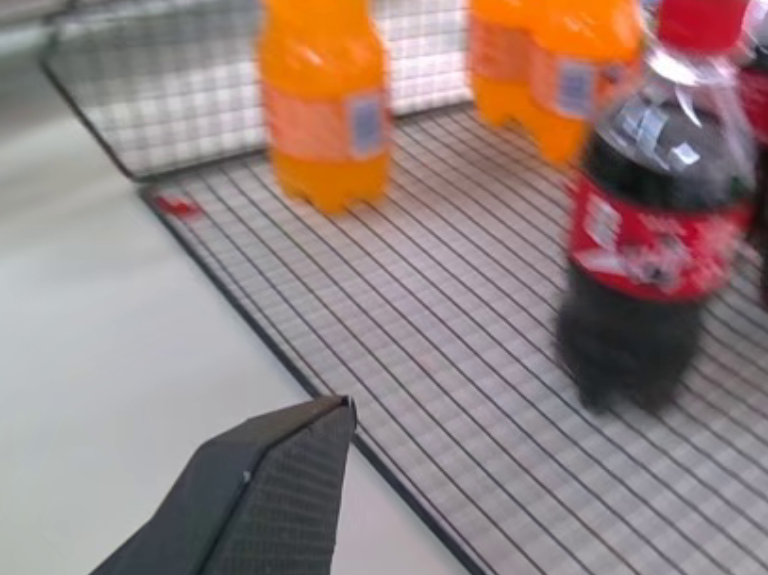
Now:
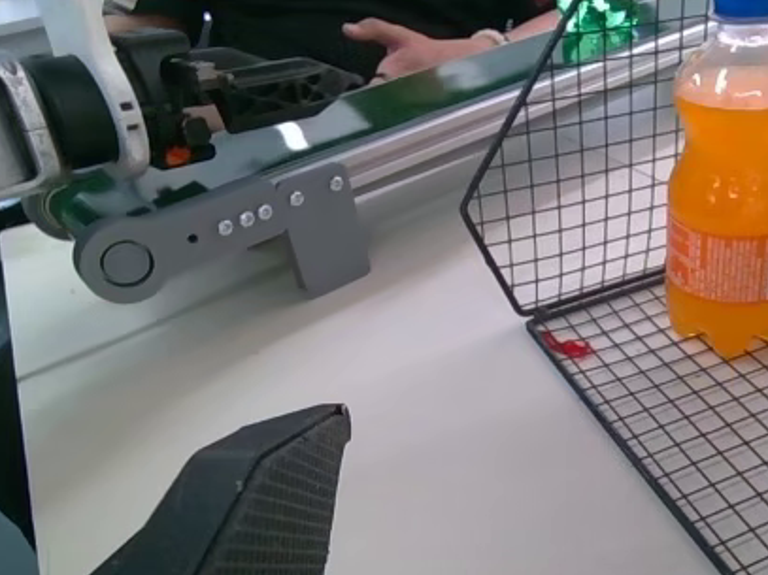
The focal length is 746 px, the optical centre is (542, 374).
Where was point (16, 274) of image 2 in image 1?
out of view
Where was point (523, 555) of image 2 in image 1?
[121, 384]
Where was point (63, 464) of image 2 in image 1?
out of view
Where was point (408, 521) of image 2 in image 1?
[0, 366]
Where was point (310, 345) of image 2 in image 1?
out of view
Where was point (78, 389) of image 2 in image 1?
out of view
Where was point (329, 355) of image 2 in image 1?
out of view
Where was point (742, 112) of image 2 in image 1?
out of view
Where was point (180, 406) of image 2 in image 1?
out of view
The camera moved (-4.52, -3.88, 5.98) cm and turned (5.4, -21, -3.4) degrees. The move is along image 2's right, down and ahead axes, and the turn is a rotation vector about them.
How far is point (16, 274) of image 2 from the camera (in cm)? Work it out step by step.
Match in image 1: out of view, so can't triangulate
Depth by eye ≈ 48.3 cm
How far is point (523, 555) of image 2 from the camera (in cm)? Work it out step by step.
Match in image 1: (121, 384)
Lens distortion: small
Without the rotation = (121, 384) rotated by (-5.4, 21, 3.4) degrees = (429, 435)
Parallax in y = 435 − 555 = -120 px
Pixels from centre = 435 − 374 = 61 px
Depth = (focal length × move down − pixels from centre × move ahead) / parallax = (746 × (-3.88) − 61 × 5.98) / (-120) = (-2894.48 − 364.78) / (-120) = -3259.26 / (-120) = 27.2 cm
